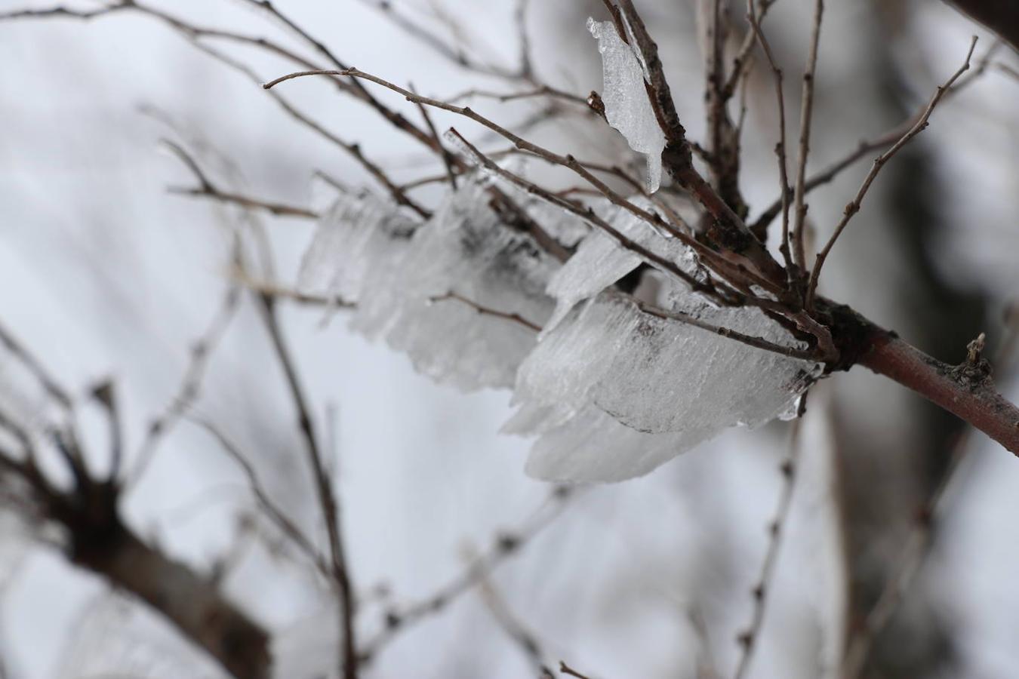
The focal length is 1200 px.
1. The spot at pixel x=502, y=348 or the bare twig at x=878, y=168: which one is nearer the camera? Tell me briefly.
the bare twig at x=878, y=168
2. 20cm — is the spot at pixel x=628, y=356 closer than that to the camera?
nope
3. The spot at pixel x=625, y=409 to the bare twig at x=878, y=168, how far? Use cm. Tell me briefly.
Roughly 10.1cm in a straight line.
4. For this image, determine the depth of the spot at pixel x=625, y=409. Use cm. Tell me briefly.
That's 36.2cm.
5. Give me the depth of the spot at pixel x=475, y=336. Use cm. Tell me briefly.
Roughly 42.6cm.
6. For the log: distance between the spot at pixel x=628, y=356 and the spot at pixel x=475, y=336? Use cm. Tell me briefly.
Approximately 7.6cm.
